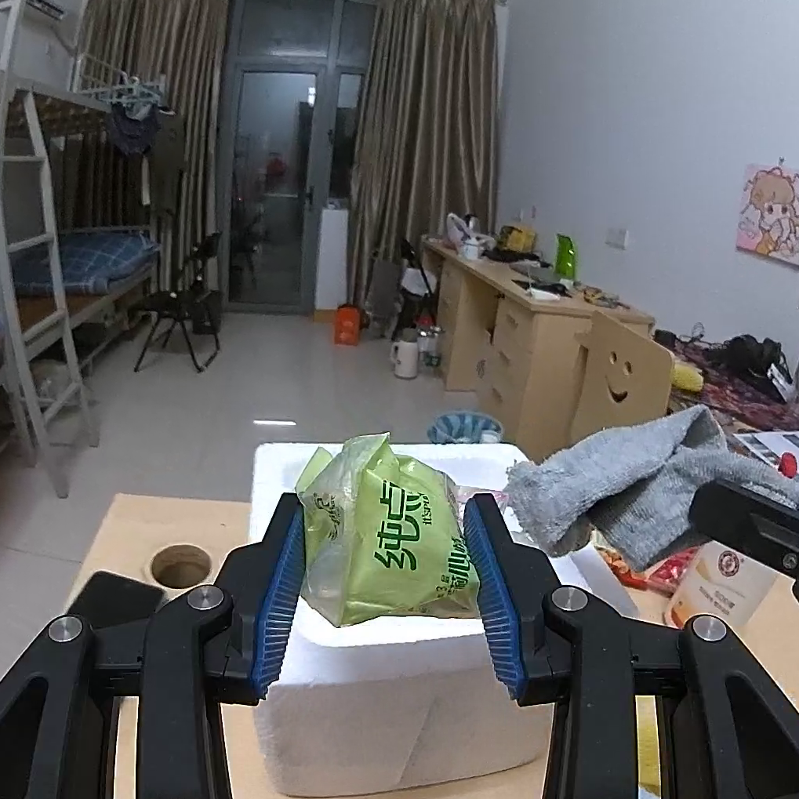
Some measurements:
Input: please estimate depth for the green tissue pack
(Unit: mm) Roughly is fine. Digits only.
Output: 92
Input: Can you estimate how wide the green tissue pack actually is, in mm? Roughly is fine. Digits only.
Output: 33
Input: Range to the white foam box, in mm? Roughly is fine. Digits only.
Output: 160
